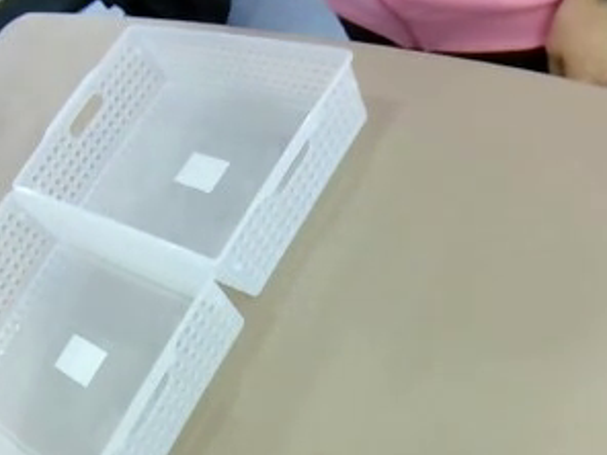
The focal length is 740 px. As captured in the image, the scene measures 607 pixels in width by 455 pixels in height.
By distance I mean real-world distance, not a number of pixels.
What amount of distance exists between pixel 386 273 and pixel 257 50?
0.811 ft

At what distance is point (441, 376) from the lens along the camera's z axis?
0.496m

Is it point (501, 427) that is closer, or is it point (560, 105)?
point (501, 427)

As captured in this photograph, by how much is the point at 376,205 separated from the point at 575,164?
16.1 cm

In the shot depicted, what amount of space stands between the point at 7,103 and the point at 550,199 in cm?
71.8

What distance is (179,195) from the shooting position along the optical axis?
69.4 cm

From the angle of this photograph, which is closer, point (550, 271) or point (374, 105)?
point (550, 271)

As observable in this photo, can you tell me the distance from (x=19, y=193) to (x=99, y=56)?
281 millimetres

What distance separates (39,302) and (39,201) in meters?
0.105

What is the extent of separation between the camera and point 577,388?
0.453m

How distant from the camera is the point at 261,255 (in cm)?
58.0

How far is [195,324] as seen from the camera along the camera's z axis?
20.72 inches

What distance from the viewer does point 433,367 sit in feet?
1.650

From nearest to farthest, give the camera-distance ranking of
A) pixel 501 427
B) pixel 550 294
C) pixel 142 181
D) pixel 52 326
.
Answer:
pixel 501 427 → pixel 550 294 → pixel 52 326 → pixel 142 181

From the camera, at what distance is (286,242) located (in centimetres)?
60.4

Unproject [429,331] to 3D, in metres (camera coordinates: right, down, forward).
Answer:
(0.090, 0.072, 0.519)

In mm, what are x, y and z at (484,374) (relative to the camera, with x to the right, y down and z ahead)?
(123, 97, 485)

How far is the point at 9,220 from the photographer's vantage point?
0.692 metres

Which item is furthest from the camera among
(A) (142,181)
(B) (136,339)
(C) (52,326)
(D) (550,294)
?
(A) (142,181)

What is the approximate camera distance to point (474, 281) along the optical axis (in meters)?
0.525

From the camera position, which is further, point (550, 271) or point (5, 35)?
point (5, 35)

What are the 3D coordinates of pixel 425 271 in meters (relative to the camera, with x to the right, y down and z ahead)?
(0.090, 0.032, 0.547)

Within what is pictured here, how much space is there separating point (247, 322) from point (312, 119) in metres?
0.168
